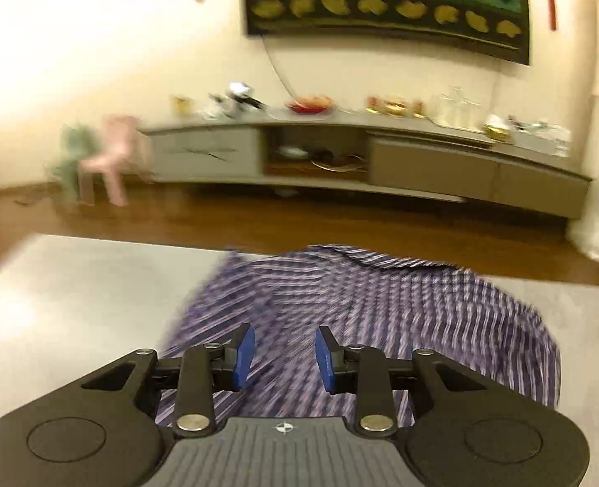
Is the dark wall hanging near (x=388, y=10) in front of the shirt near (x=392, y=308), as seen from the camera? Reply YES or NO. NO
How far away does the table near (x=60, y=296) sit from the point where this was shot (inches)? 12.3 inches
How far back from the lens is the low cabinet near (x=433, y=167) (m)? 1.167 metres
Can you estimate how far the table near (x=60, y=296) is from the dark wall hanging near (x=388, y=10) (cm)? 150.2 centimetres
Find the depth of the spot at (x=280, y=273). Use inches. 12.2 inches
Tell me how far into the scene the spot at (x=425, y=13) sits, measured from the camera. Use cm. 101.6 centimetres
